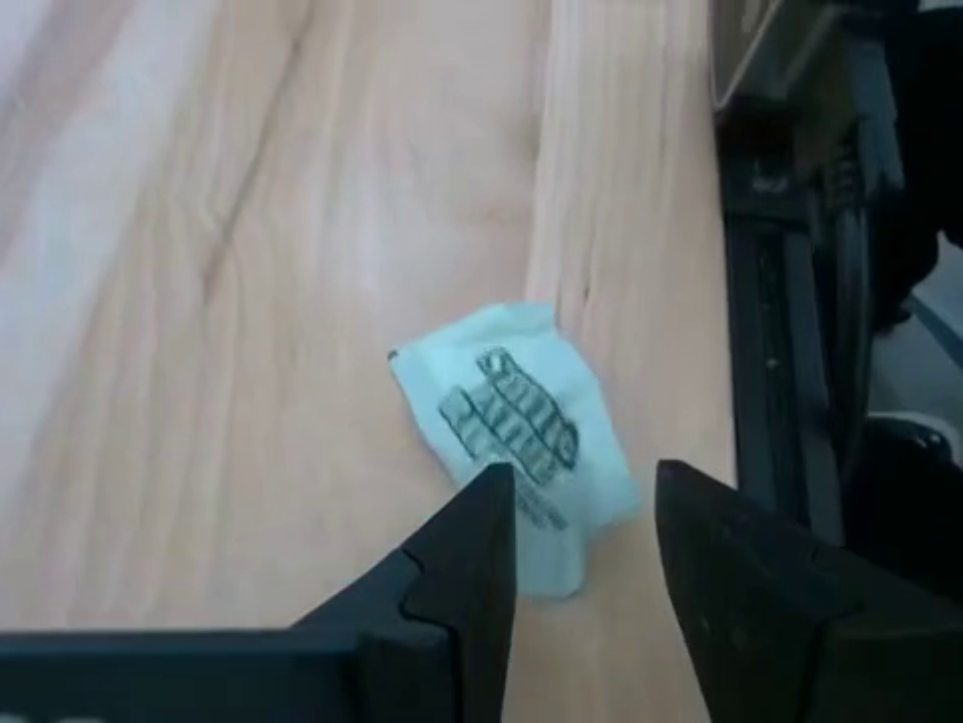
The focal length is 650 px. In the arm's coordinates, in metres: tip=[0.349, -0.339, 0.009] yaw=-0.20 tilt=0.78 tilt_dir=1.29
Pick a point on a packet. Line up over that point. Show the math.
Packet: at (526, 446)
Going straight down, the gripper lands at: (577, 487)
Offset right in the picture ≈ -0.009 m
Offset up in the picture ≈ 0.007 m
Picture right, in the arm's axes = (cos(yaw), sin(yaw)) = (cos(-0.20), sin(-0.20)) = (0.980, -0.199)
Picture up, in the arm's axes = (-sin(yaw), cos(yaw)) = (0.199, 0.980)
Move = offset right × picture right + offset up × picture up = -0.009 × (0.980, -0.199) + 0.007 × (0.199, 0.980) = (-0.007, 0.009) m
Target = tip + move = (0.349, -0.339) + (-0.007, 0.009) = (0.342, -0.330) m
Distance to move = √((-0.007)² + 0.009²) = 0.011 m
Lined up to begin with (within 0.02 m)? 0.011 < 0.02, so yes
